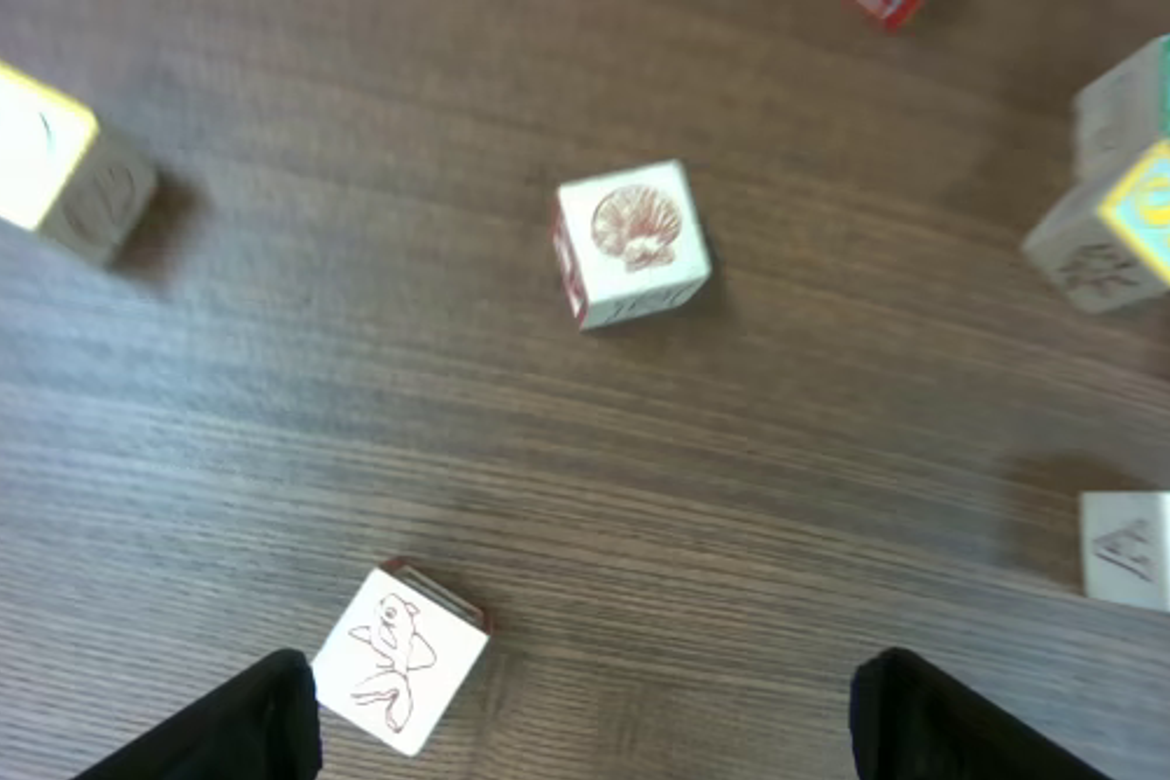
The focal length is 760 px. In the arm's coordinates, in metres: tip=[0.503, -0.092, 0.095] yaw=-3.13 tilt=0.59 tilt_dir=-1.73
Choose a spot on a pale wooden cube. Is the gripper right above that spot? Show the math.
Pale wooden cube: at (15, 148)
Going straight down, the gripper lands at: (548, 600)
Gap right in the image ≈ -0.122 m
Gap up in the image ≈ 0.101 m
Image right, in the arm's axes = (cos(yaw), sin(yaw)) = (cos(-3.13), sin(-3.13)) = (-1.000, -0.012)
Image up, in the arm's axes = (-sin(yaw), cos(yaw)) = (0.012, -1.000)
Move = gap right × image right + gap up × image up = -0.122 × (-1.000, -0.012) + 0.101 × (0.012, -1.000) = (0.123, -0.100) m
Target = tip + move = (0.503, -0.092) + (0.123, -0.100) = (0.626, -0.192) m
Distance to move = √(0.123² + (-0.100)²) = 0.159 m
Lined up (within 0.02 m)? 0.159 ≥ 0.02, so no
